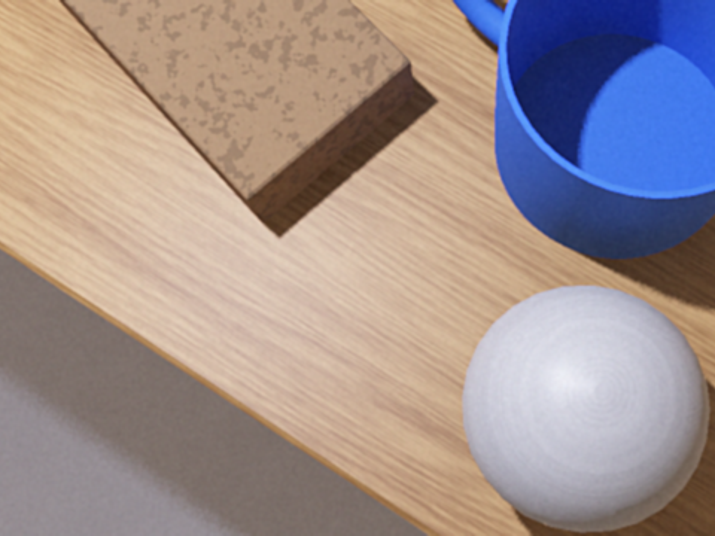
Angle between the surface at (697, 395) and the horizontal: 56 degrees
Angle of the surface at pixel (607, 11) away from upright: 2 degrees
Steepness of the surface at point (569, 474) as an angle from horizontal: 37 degrees
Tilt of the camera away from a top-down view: 15 degrees
